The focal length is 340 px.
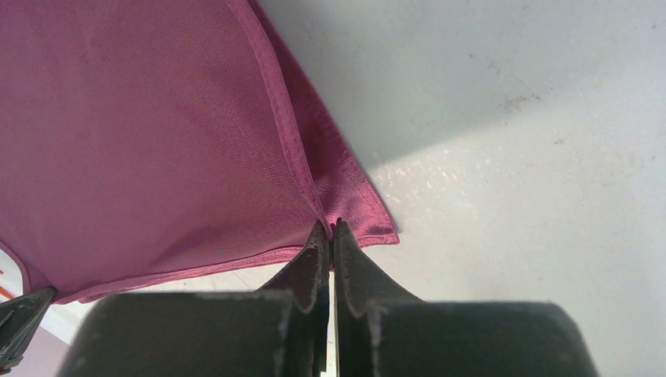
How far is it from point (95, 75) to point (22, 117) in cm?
9.4

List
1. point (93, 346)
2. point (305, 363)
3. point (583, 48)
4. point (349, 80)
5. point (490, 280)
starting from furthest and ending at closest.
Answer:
point (490, 280) > point (349, 80) > point (583, 48) > point (305, 363) > point (93, 346)

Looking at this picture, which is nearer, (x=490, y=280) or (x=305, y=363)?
(x=305, y=363)

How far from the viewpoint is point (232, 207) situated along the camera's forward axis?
19.2 cm

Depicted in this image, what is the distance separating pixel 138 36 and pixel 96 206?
0.163 m

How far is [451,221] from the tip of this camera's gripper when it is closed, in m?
0.055

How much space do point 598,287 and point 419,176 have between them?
0.316ft

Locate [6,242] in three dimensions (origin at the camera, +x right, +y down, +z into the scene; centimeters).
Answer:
(-35.8, 5.8, 36.5)

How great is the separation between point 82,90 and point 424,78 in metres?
0.180

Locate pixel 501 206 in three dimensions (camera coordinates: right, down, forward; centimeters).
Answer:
(7.0, 0.7, 14.2)

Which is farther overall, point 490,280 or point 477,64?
point 490,280

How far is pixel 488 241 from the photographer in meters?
0.156

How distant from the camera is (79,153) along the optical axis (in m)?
0.220

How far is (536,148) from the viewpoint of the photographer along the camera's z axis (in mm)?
122

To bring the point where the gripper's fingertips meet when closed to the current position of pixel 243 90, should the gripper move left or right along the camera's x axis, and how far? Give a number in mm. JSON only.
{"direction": "left", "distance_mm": 37}

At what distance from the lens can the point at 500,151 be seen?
12.7 centimetres

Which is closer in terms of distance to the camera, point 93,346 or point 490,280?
point 93,346

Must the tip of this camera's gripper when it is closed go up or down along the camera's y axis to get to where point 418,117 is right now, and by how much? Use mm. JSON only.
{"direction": "up", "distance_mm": 44}

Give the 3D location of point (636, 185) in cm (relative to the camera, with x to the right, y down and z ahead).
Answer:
(10.6, -0.1, 11.8)

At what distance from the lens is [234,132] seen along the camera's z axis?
0.158 meters

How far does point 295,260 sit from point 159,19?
0.381ft

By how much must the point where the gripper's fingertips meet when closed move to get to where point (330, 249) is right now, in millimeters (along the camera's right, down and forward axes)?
(0, 4, -35)

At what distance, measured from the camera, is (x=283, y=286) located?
0.081 metres

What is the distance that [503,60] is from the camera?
4.25 inches

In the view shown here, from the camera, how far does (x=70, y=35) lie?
0.161 metres

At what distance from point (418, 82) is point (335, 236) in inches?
2.48

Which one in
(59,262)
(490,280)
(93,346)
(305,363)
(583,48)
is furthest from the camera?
(59,262)
